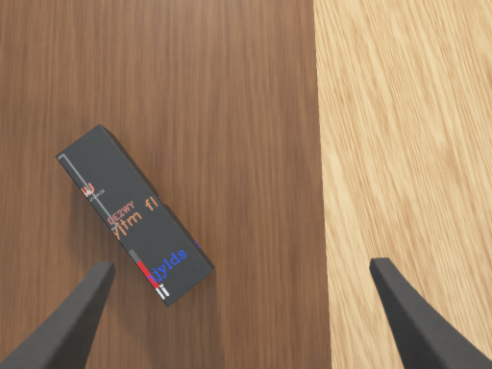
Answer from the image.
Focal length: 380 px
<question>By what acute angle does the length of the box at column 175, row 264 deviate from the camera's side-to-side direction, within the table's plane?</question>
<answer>52°</answer>
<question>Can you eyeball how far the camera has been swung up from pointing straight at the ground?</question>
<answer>8°</answer>
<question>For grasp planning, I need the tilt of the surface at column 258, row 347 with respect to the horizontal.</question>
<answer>0°</answer>
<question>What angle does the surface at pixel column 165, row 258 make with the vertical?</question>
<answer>90°</answer>
